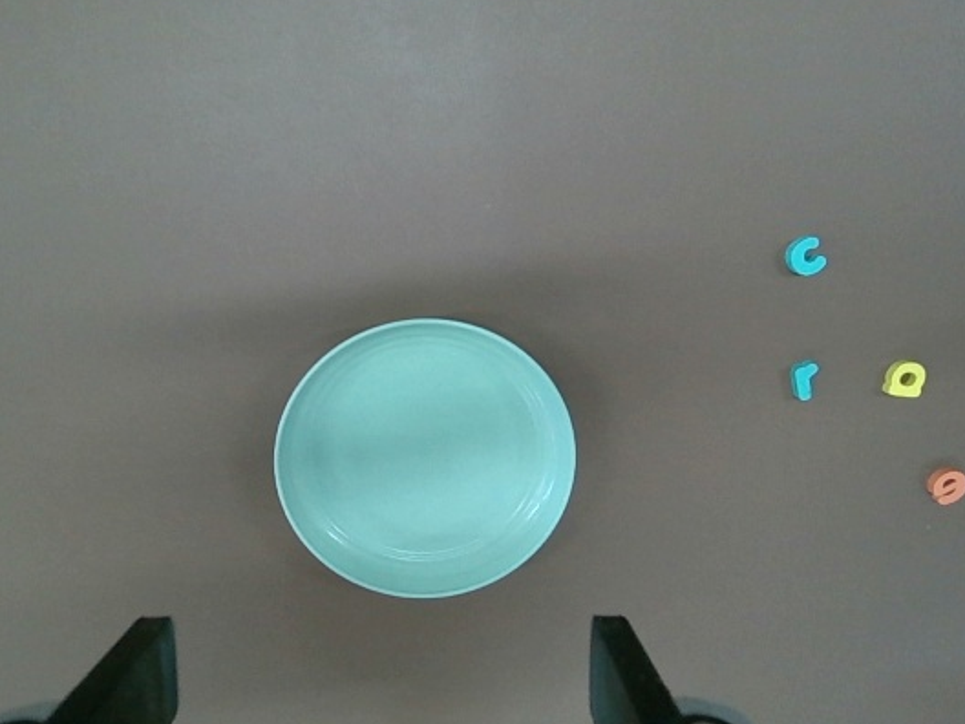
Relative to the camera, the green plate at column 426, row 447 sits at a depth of 48.1 centimeters.
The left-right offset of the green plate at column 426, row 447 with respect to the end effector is 0.8 centimeters to the right.
